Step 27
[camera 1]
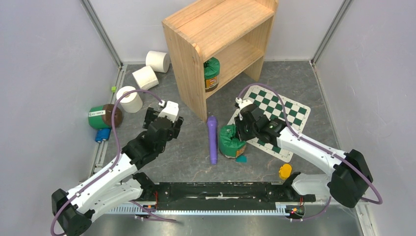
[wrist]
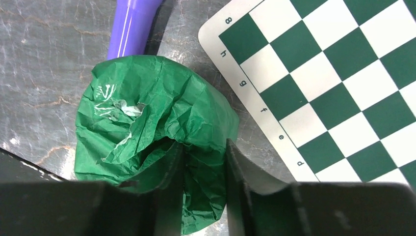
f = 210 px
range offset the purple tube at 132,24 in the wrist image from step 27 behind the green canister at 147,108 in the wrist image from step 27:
3 in
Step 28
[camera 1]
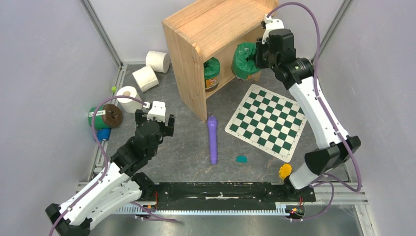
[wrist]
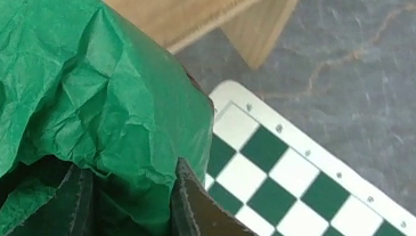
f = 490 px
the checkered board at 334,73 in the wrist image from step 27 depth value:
8 in
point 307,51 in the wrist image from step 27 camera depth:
8 in
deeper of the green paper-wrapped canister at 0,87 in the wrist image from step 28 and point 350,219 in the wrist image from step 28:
point 350,219 in the wrist image from step 28
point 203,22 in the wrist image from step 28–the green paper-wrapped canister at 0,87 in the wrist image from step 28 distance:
8 in
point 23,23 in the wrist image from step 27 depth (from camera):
10 in
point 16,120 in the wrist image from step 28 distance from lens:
5 in
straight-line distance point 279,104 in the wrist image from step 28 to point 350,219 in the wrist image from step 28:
5 in
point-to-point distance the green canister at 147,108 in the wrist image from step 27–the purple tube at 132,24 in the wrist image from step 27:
5 in
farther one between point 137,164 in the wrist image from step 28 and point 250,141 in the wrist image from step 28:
point 250,141 in the wrist image from step 28
